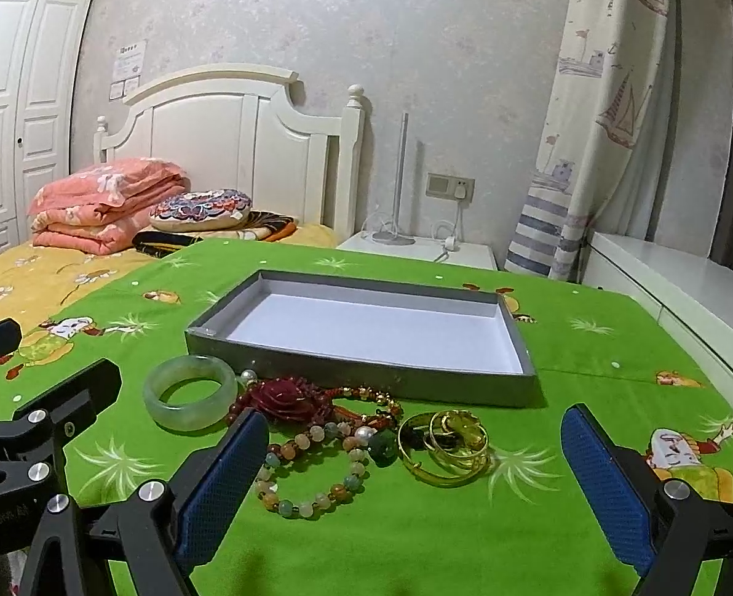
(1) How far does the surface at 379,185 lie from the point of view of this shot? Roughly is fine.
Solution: Close to 1.42 metres.
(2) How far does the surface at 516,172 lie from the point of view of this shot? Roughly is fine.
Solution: Close to 1.28 metres.
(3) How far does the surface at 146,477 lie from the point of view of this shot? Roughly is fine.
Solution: Close to 0.19 metres.
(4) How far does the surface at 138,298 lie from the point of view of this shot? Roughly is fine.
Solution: Close to 0.43 metres.
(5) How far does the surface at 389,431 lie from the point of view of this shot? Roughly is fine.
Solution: Close to 0.24 metres.
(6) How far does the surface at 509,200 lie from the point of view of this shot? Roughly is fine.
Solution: Close to 1.32 metres.
